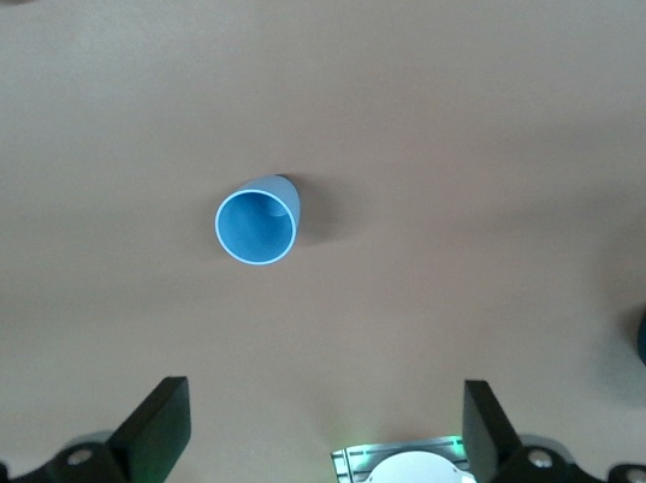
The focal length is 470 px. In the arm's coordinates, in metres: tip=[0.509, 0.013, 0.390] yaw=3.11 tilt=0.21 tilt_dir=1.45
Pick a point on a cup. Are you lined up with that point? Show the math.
Cup: pixel (258, 219)
Going straight down, the gripper lands at: (354, 166)
Offset right in the image ≈ -0.109 m
Offset up in the image ≈ -0.053 m
Image right, in the arm's axes = (cos(yaw), sin(yaw)) = (cos(3.11), sin(3.11)) = (-1.000, 0.032)
Image up, in the arm's axes = (-sin(yaw), cos(yaw)) = (-0.032, -1.000)
Move = offset right * image right + offset up * image up = -0.109 * (-1.000, 0.032) + (-0.053) * (-0.032, -1.000) = (0.111, 0.050) m
Target = tip + move = (0.509, 0.013) + (0.111, 0.050) = (0.620, 0.063) m
Length of the move = sqrt(0.111^2 + 0.050^2) = 0.122 m
Lined up (within 0.02 m)? 0.122 >= 0.02, so no
